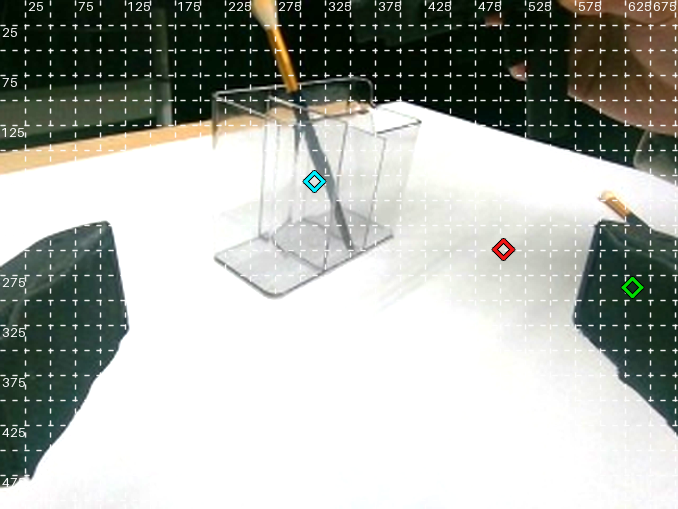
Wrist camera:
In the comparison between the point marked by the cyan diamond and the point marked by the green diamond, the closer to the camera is the point marked by the green diamond.
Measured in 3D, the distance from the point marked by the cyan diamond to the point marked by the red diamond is 7.2 inches.
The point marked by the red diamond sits 14.0 inches from the camera.
